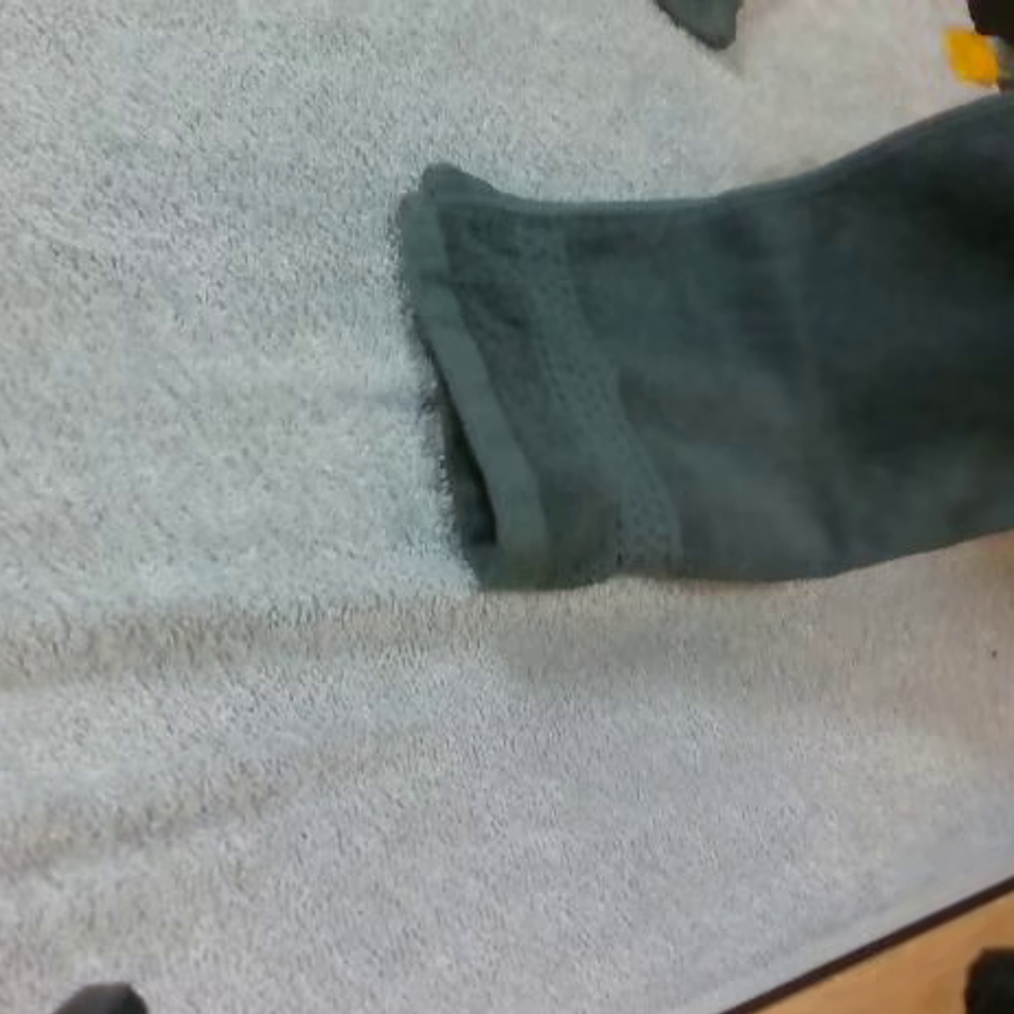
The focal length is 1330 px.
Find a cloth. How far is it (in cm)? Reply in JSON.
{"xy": [815, 373], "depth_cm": 45.3}
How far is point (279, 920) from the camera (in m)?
0.313
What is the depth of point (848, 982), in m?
0.438
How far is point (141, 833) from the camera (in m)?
0.296
